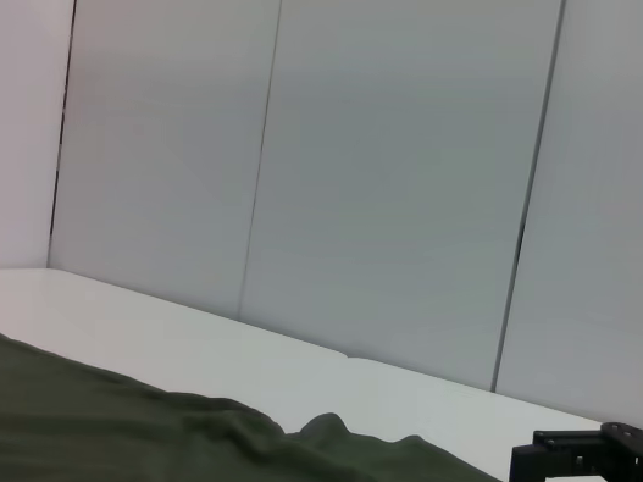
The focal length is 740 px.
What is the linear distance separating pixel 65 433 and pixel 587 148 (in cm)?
58.4

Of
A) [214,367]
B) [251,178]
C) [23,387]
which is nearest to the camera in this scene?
[23,387]

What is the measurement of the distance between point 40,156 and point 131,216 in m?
0.17

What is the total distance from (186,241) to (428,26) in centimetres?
44.4

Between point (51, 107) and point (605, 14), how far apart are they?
0.79 metres

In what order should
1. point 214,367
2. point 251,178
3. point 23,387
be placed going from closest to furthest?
1. point 23,387
2. point 214,367
3. point 251,178

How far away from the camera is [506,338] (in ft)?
2.76

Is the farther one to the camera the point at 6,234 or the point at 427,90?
the point at 6,234

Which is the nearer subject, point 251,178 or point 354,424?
point 354,424

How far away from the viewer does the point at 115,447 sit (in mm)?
532

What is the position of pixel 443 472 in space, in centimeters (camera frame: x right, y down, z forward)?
(9.2, 17.5, 55.5)

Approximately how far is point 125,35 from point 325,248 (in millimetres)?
448

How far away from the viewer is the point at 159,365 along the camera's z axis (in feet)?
2.49

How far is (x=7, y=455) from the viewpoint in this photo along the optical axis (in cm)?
49.6

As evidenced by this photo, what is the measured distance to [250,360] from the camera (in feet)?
2.72

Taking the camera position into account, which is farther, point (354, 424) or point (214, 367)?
point (214, 367)

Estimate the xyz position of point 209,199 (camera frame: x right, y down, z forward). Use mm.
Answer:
(-156, -58, 1040)

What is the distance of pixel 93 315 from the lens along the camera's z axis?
92.4cm

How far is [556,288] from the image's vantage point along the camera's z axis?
81.4cm

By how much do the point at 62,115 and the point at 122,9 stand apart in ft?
0.61

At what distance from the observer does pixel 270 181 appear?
99.1 centimetres

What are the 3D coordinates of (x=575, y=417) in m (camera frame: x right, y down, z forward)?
(0.273, 0.191, 0.796)

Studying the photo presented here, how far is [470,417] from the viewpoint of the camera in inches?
29.12
